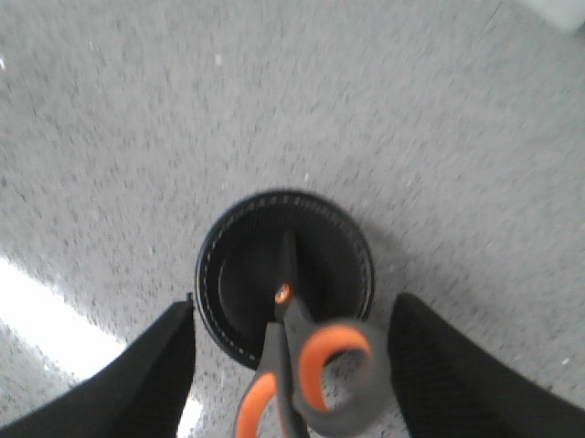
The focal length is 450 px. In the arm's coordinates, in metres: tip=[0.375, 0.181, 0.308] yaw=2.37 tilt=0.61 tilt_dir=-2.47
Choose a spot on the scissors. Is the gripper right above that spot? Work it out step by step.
Scissors: at (315, 374)
Spot straight below the gripper: (287, 328)
Gap right in the picture ≈ 0.008 m
Gap up in the picture ≈ -0.014 m
Picture right, in the arm's axes = (cos(yaw), sin(yaw)) = (cos(2.37), sin(2.37)) = (-0.717, 0.697)
Picture up, in the arm's axes = (-sin(yaw), cos(yaw)) = (-0.697, -0.717)
Move = gap right × picture right + gap up × picture up = 0.008 × (-0.717, 0.697) + (-0.014) × (-0.697, -0.717) = (0.004, 0.016) m
New position = tip + move = (0.375, 0.181) + (0.004, 0.016) = (0.379, 0.197) m
Distance to move = √(0.004² + 0.016²) = 0.016 m
Lined up (within 0.02 m)? 0.016 < 0.02, so yes
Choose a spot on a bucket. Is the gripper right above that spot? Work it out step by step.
Bucket: at (229, 274)
Spot straight below the gripper: (287, 328)
Gap right in the picture ≈ -0.024 m
Gap up in the picture ≈ 0.028 m
Picture right, in the arm's axes = (cos(yaw), sin(yaw)) = (cos(2.37), sin(2.37)) = (-0.717, 0.697)
Picture up, in the arm's axes = (-sin(yaw), cos(yaw)) = (-0.697, -0.717)
Move = gap right × picture right + gap up × picture up = -0.024 × (-0.717, 0.697) + 0.028 × (-0.697, -0.717) = (-0.002, -0.037) m
New position = tip + move = (0.375, 0.181) + (-0.002, -0.037) = (0.373, 0.144) m
Distance to move = √((-0.002)² + (-0.037)²) = 0.037 m
Lined up (within 0.02 m)? 0.037 ≥ 0.02, so no
